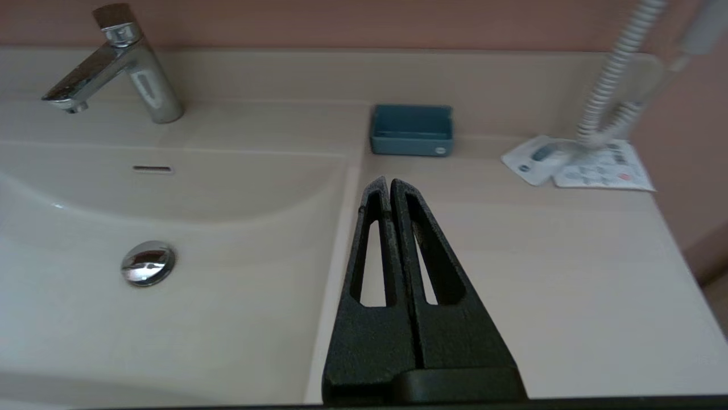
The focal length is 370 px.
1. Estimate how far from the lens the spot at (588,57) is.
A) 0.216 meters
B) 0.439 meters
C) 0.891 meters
B) 0.439 meters
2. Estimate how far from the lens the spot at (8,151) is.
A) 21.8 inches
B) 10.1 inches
A) 21.8 inches
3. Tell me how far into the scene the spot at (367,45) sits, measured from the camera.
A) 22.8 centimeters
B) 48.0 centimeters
B) 48.0 centimeters
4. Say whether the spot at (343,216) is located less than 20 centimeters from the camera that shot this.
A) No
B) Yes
A) No
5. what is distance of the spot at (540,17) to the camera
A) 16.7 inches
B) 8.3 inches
A) 16.7 inches
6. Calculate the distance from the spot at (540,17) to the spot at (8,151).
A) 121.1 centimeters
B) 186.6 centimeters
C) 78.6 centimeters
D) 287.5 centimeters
C) 78.6 centimeters
